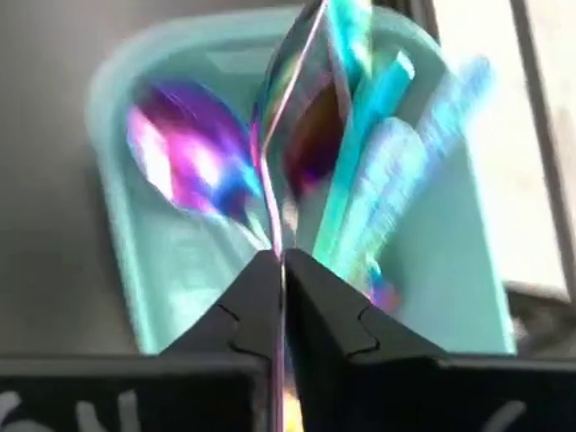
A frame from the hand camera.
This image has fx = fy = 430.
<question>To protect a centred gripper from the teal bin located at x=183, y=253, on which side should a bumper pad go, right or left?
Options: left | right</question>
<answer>left</answer>
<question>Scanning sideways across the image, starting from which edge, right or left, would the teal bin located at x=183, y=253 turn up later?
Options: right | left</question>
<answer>right</answer>
